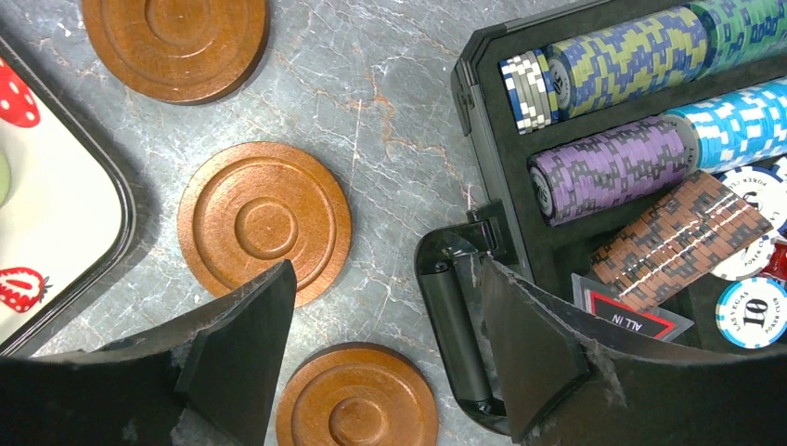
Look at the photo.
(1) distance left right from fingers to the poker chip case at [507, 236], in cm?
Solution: right: 6.4
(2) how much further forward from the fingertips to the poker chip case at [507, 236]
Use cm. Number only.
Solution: 5.1
